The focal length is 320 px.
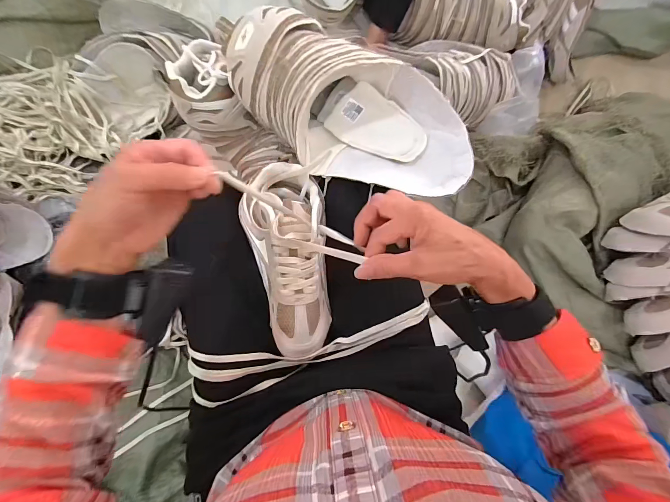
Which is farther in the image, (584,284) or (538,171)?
(538,171)

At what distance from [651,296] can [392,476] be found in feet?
2.091

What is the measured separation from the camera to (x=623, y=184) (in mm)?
600

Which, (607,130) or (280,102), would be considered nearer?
(280,102)

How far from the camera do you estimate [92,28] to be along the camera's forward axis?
771 millimetres

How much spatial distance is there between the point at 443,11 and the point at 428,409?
850mm

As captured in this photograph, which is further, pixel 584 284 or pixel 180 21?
pixel 180 21

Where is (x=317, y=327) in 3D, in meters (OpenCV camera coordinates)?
(-0.023, 0.099, 0.415)

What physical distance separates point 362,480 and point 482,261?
174 millimetres

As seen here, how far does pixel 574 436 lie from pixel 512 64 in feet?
2.672

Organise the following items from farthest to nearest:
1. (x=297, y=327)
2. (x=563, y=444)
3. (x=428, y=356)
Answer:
1. (x=428, y=356)
2. (x=297, y=327)
3. (x=563, y=444)

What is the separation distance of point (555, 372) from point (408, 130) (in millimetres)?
314

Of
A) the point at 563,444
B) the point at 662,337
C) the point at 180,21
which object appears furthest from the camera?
the point at 180,21

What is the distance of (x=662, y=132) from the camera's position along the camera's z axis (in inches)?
26.92

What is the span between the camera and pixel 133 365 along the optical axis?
10.89 inches

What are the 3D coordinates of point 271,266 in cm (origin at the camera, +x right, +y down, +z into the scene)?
(-8.0, 1.9, 40.0)

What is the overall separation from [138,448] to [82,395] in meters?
0.457

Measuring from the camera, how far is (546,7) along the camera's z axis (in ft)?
2.599

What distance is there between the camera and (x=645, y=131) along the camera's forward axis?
70.4 cm

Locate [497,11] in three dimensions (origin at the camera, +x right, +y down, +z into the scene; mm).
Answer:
(368, -543, 725)

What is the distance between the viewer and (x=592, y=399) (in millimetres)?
253

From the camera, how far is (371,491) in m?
0.186

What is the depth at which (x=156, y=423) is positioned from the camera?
59.5cm
